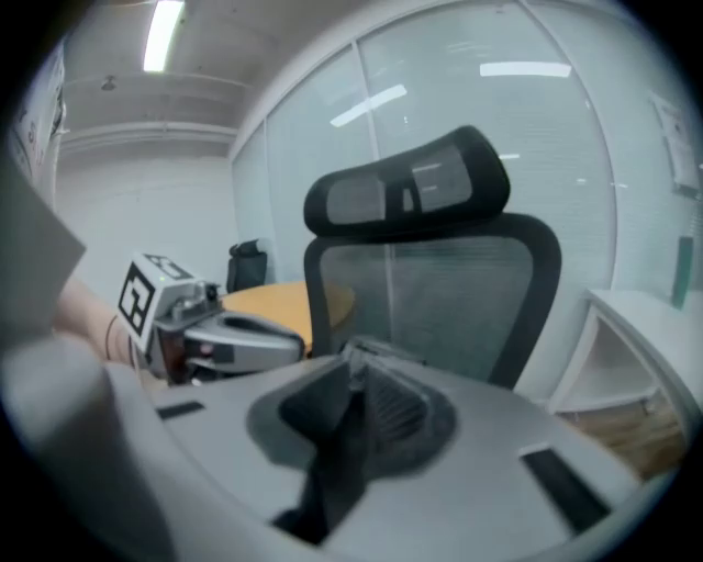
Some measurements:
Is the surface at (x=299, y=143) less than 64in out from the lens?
Yes
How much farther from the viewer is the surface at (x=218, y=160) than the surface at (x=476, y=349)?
Close to 54.8in.
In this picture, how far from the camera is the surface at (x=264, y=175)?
Roughly 50.6in.
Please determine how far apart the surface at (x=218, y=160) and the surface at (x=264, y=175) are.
I'd say 51.1in.
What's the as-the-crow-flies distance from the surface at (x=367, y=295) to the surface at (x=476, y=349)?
It comes to 9.4in.
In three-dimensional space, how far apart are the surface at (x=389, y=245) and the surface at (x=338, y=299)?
I'd say 7.4in.
